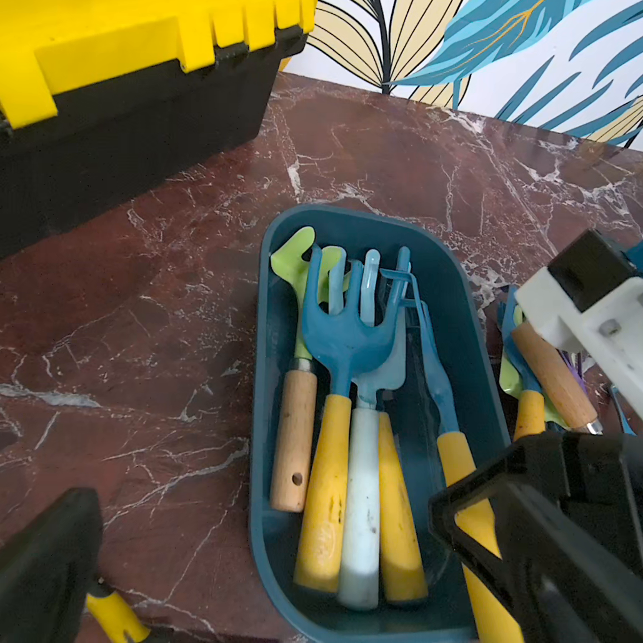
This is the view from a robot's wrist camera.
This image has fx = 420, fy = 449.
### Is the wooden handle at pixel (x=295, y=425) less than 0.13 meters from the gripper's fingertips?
no

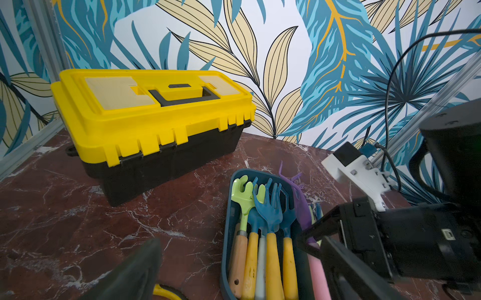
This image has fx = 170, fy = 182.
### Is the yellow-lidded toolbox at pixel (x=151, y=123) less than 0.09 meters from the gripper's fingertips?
no

